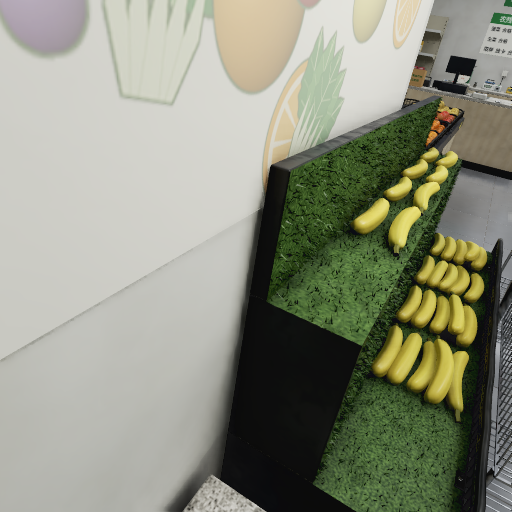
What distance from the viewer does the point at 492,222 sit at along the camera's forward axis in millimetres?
3818

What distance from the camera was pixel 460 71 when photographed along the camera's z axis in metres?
5.284

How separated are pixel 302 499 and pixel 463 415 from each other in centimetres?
34.3

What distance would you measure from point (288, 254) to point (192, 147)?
0.237 meters

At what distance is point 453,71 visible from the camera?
17.459 feet

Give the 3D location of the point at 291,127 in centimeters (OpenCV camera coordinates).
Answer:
(3.9, -14.1, 44.7)

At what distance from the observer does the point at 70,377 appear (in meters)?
0.283

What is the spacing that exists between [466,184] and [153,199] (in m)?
5.239

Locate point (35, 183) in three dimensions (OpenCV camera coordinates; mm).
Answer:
(-111, -36, 205)

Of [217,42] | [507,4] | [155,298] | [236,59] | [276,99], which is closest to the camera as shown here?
[217,42]

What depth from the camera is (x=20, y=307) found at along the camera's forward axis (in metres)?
0.224

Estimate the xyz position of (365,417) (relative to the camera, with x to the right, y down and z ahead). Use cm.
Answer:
(19.1, 28.2, 71.1)

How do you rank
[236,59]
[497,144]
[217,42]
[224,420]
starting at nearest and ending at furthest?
[217,42]
[236,59]
[224,420]
[497,144]

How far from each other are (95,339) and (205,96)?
192 millimetres

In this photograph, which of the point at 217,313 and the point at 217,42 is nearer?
the point at 217,42

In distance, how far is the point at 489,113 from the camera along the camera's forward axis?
5.080m

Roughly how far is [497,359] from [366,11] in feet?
6.896

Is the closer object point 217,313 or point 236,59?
point 236,59

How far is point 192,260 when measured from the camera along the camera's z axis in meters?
0.369

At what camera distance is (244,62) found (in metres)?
0.325

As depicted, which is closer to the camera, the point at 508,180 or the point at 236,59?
the point at 236,59

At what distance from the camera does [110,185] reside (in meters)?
0.248

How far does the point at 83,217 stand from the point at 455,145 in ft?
19.745
